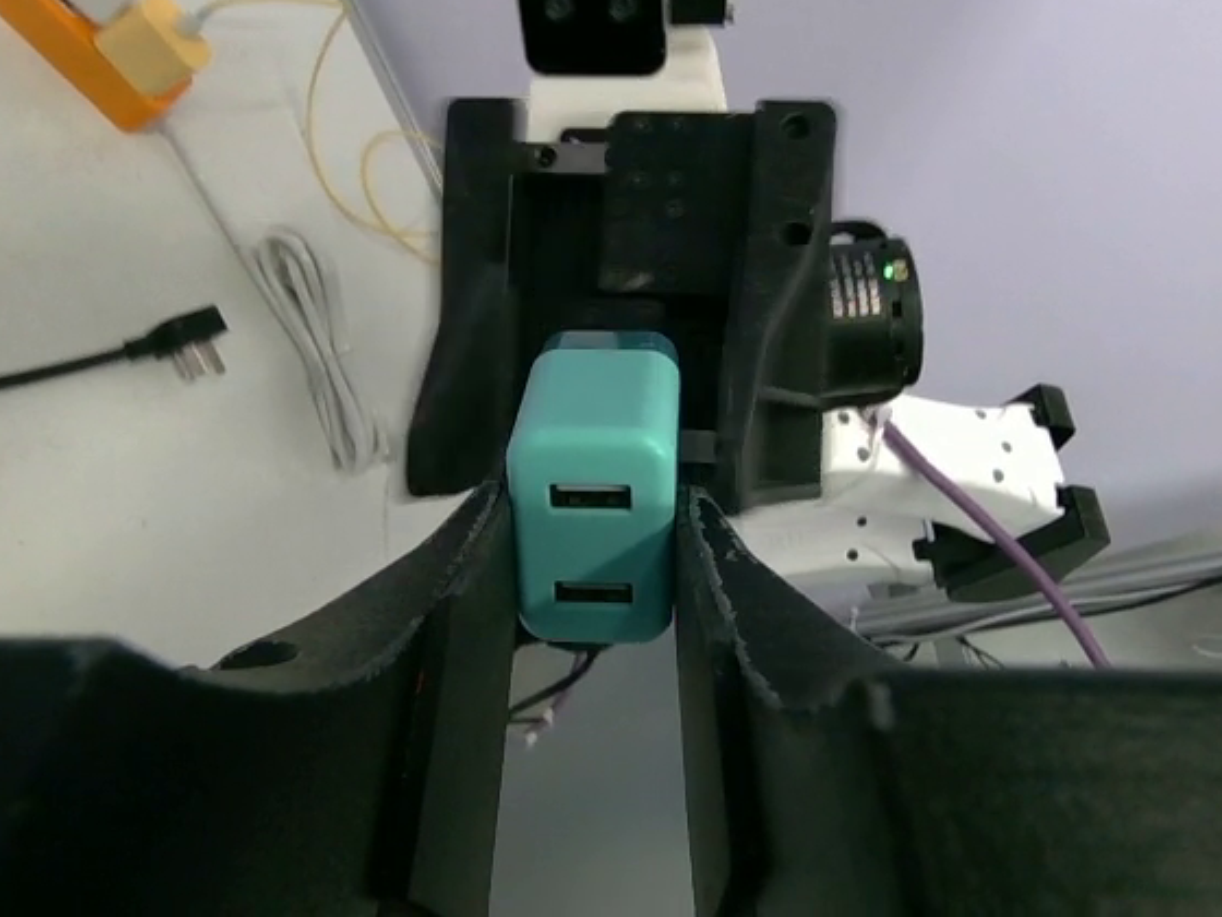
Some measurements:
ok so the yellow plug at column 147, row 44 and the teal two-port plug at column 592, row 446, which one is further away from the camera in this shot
yellow plug
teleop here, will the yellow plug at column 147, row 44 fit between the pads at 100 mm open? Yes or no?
Yes
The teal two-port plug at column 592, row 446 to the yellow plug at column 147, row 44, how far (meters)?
0.478
